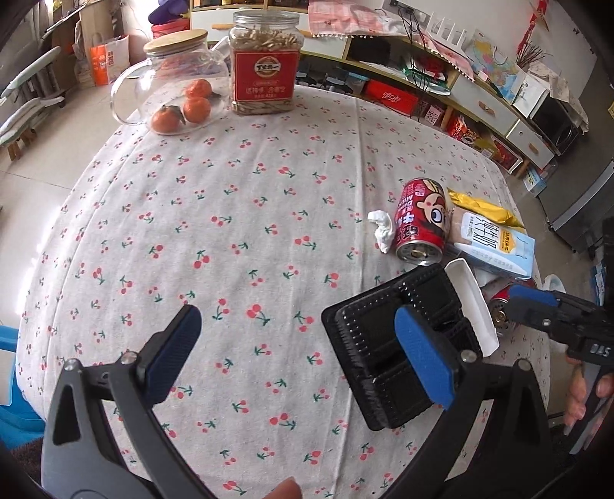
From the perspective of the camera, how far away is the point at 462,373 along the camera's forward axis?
5.6 centimetres

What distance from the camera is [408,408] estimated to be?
0.122 m

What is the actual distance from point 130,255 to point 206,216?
85mm

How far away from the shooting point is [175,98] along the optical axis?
258 mm

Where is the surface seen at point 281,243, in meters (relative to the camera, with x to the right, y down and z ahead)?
(-0.014, 0.002, 0.209)

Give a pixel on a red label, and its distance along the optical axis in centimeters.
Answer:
[264,61], 22.7 centimeters

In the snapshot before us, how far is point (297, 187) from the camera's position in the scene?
0.794ft

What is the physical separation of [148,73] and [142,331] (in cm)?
28.9

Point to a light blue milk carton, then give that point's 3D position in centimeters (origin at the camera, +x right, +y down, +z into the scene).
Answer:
[495, 242], at (21.2, 0.0, 18.6)

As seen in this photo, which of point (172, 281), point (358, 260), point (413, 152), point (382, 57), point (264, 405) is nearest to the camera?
point (264, 405)

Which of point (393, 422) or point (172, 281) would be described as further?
point (172, 281)

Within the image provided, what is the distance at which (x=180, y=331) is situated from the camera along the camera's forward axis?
8.7 centimetres

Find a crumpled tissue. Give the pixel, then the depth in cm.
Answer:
[382,228], 20.9 cm

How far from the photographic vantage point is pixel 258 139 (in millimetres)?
270

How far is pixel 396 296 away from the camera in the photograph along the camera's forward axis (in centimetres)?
15.9

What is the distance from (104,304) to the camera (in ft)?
0.503

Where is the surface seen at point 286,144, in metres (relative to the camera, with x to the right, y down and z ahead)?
(-0.013, -0.119, 0.273)

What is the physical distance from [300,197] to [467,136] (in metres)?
1.255

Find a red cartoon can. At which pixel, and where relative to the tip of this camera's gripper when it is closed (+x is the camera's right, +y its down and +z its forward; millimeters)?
[421,222], offset (117, -52, 67)

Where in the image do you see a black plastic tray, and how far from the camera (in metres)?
(387, 345), 0.142 metres

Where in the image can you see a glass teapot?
(180, 65)

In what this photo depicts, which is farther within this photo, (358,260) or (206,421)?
(358,260)
